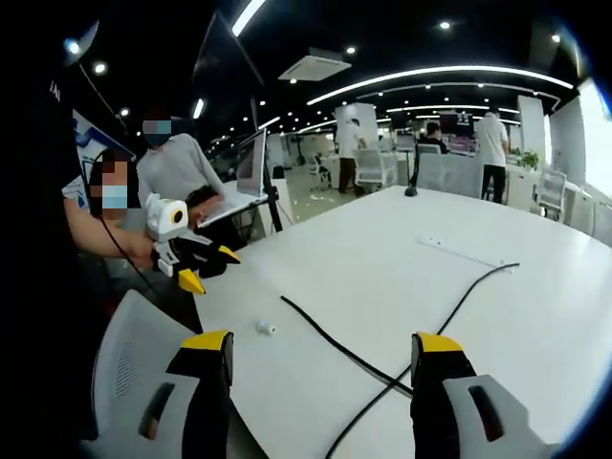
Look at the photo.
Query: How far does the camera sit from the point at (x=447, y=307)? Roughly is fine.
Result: 30 cm
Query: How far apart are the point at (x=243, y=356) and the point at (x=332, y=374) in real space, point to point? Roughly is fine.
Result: 15 cm
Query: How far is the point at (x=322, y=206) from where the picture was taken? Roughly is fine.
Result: 370 cm
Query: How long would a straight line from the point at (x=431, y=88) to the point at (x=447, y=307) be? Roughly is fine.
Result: 563 cm
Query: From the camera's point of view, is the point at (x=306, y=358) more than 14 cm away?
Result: Yes
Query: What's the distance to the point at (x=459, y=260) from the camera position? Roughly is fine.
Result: 40 cm
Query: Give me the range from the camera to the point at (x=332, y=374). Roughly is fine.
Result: 24 cm
